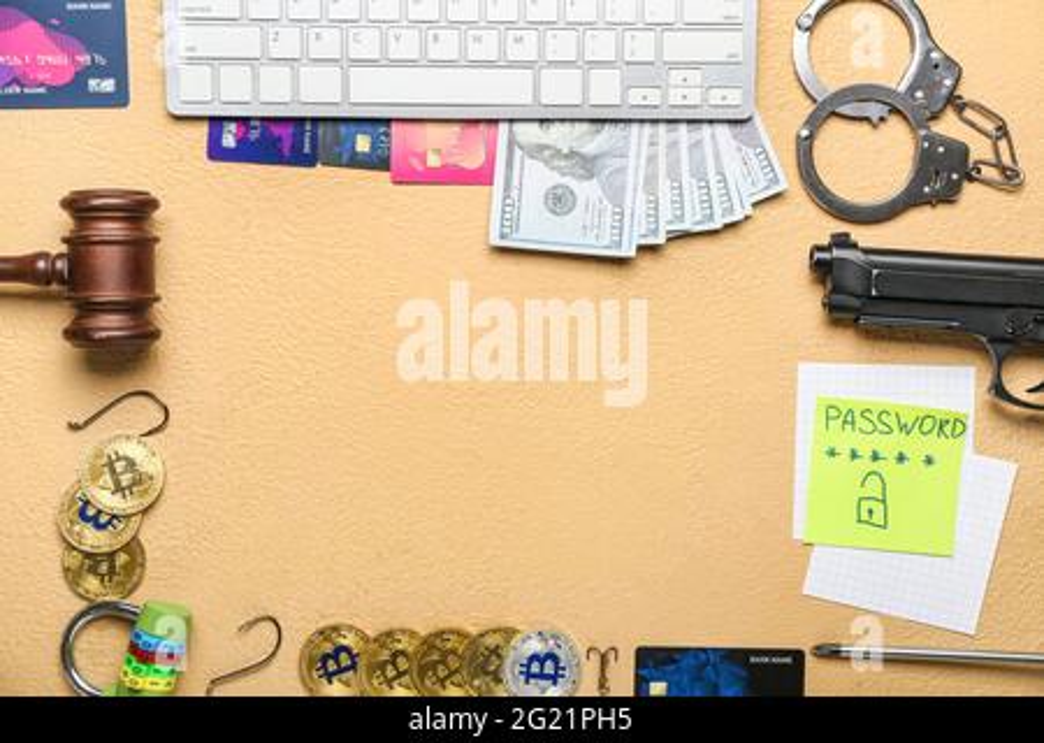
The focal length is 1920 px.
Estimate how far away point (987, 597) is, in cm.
97.0
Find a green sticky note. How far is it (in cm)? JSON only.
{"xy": [885, 477], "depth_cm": 96.4}
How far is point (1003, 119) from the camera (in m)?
0.954
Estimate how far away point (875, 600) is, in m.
0.968
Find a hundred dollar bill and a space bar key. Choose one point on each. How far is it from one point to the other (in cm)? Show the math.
Hundred dollar bill: at (567, 186), depth ≈ 95.0 cm
Space bar key: at (441, 87), depth ≈ 94.1 cm
Offset in the image plane ≈ 7.8 cm
Depth offset = 95.0 − 94.1 = 0.9 cm
Straight-line distance = √(offset in the image plane² + depth offset²) = √(7.8² + 0.9²) = 7.9 cm
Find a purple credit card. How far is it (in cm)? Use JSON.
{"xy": [263, 140], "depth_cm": 94.8}
